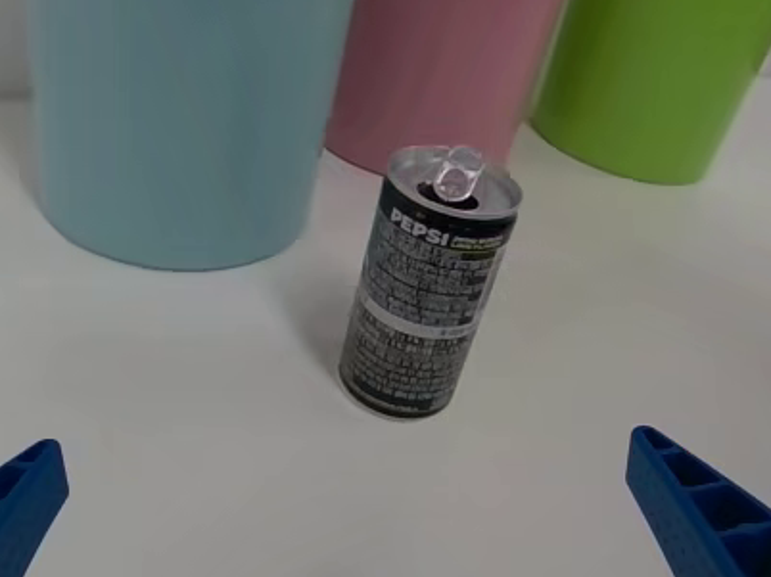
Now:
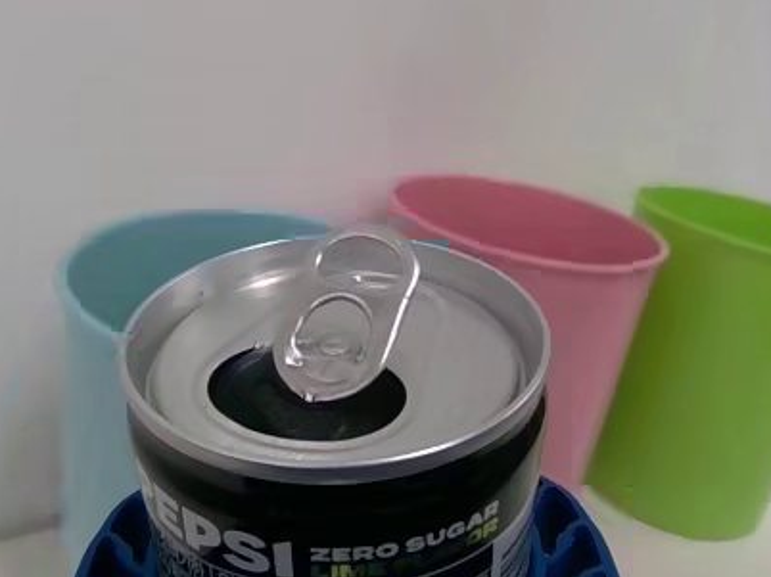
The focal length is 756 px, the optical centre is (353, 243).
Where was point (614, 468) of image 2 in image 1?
[567, 123]
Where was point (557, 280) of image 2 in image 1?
out of view
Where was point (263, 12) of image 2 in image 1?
out of view
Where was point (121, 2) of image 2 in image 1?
out of view
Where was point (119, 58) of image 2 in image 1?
out of view
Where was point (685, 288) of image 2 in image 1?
out of view
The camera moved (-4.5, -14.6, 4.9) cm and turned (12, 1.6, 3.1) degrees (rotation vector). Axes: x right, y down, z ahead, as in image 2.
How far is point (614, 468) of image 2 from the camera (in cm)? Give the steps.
In image 1: (567, 123)
Lens distortion: small
With the camera's turn undone = (567, 123) rotated by (-12, -1.6, -3.1) degrees = (539, 272)
Shift in y = 272 - 468 = -196 px
Pixels from centre = 272 - 243 = 29 px
Depth = (focal length * move down - pixels from centre * move ahead) / shift = (756 * (-14.6) - 29 * 4.9) / (-196) = (-11037.6 - 142.1) / (-196) = -11179.7 / (-196) = 57.0 cm
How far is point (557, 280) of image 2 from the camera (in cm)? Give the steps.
In image 1: out of view, so can't triangulate
Depth by eye: about 37.8 cm
